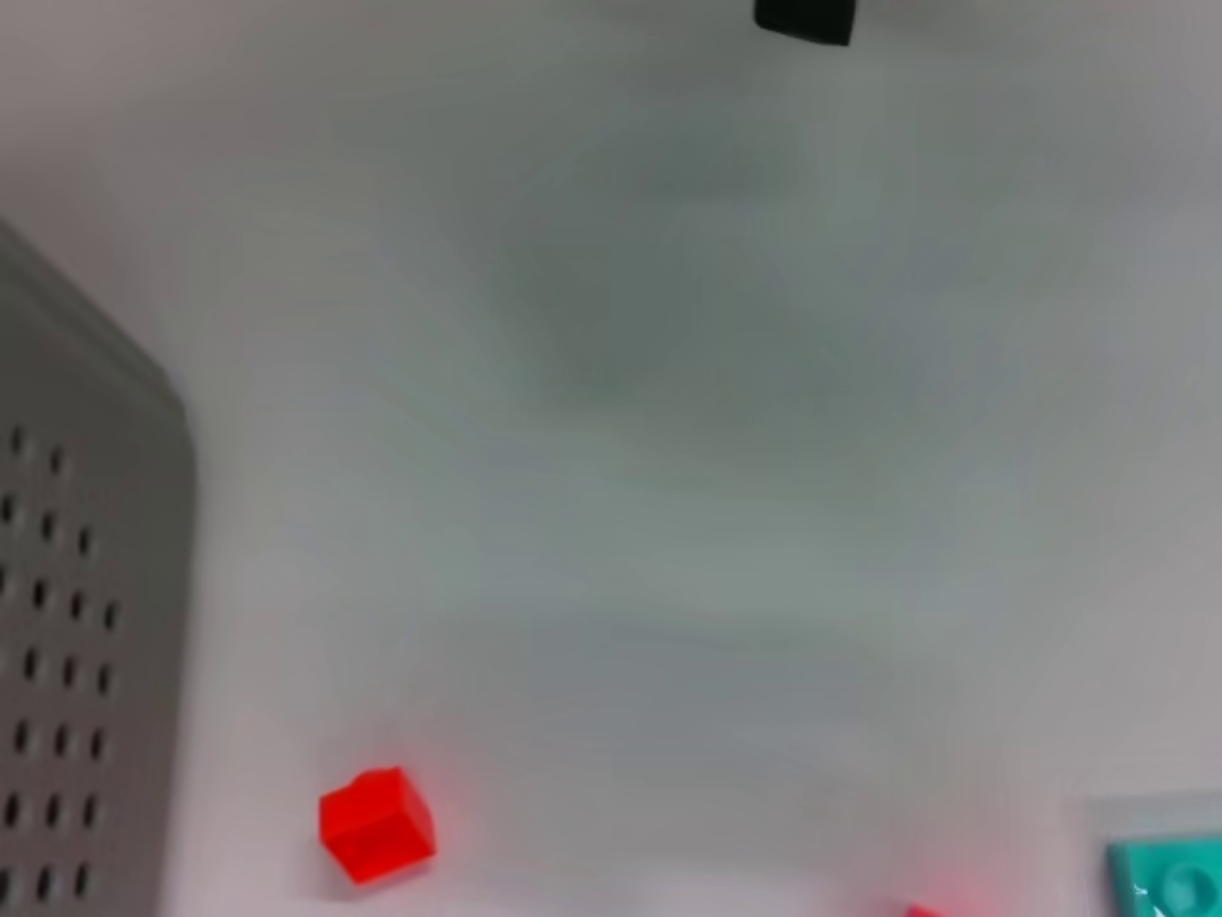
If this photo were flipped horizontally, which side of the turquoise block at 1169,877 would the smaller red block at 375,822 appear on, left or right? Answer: Right.
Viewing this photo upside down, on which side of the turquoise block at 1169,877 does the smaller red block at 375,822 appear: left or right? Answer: Right.
